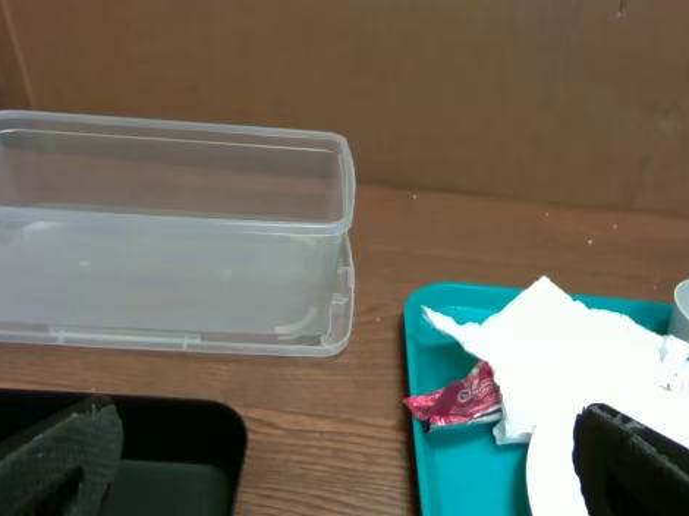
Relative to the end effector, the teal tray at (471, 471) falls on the right.
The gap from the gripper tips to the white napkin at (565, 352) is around 284 mm.
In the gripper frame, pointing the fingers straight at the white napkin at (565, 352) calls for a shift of 150 mm right and 137 mm down.
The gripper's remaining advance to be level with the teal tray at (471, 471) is 117 mm.
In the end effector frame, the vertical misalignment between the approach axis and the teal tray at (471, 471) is 157 mm down.
